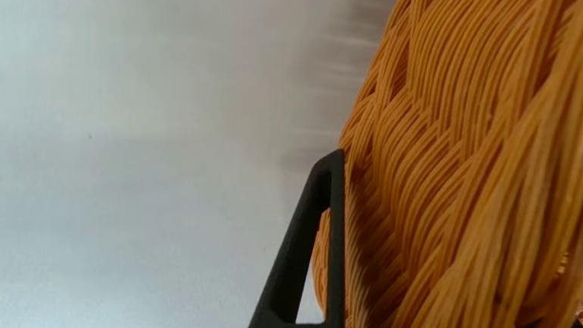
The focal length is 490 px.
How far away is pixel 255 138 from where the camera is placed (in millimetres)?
164

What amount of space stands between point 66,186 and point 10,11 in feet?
0.165

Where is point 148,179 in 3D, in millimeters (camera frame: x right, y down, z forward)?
(-44, 5, 160)

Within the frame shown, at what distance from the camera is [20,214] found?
0.154m

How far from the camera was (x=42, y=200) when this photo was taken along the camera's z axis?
154mm

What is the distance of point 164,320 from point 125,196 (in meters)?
0.060

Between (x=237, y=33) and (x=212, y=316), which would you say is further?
(x=212, y=316)

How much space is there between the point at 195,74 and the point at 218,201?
0.151ft

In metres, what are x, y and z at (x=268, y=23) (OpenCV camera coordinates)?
(-0.006, -0.040, 0.145)

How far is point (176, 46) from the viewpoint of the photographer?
0.464ft

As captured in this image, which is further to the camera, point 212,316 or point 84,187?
point 212,316

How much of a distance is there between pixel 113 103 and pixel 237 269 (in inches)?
3.14

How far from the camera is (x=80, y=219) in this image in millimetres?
161

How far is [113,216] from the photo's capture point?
0.164 meters

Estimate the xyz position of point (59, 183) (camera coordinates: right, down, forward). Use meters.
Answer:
(-0.066, 0.006, 0.153)

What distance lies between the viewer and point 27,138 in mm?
143

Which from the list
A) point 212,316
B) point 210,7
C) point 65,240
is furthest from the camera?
point 212,316

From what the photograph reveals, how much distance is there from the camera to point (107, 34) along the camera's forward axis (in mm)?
135

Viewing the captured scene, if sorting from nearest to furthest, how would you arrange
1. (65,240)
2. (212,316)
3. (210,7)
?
1. (210,7)
2. (65,240)
3. (212,316)

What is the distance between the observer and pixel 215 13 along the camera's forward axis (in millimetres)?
140

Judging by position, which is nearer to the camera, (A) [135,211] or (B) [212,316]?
(A) [135,211]

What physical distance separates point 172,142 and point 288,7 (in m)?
0.053
